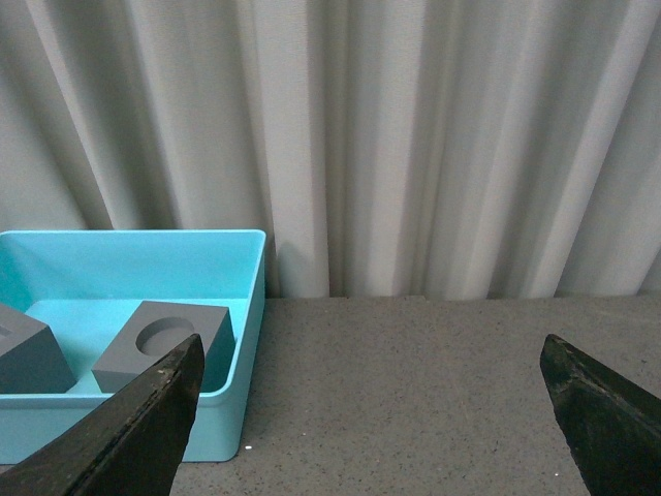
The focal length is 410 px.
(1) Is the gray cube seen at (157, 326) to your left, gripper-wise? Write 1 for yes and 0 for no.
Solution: 1
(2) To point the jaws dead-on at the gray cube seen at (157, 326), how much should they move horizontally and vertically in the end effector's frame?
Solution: 174 mm to the left; 186 mm down
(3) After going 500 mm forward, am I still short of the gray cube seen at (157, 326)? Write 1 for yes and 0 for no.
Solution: 0
